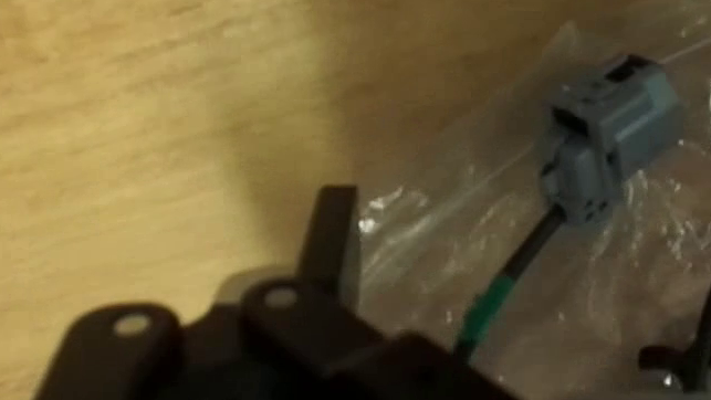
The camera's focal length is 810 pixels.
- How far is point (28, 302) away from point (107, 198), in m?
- 0.037 metres
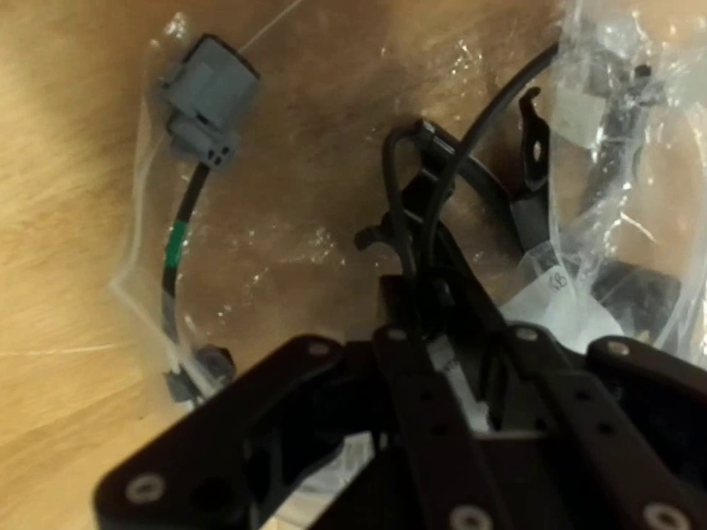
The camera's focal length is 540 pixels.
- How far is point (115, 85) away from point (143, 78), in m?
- 0.009 metres
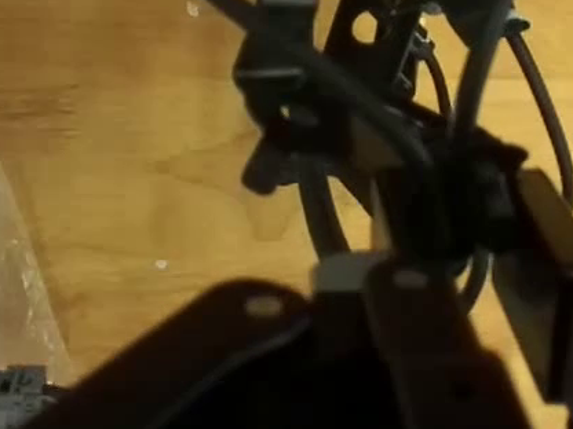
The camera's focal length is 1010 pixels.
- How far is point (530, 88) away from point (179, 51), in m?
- 0.171 metres
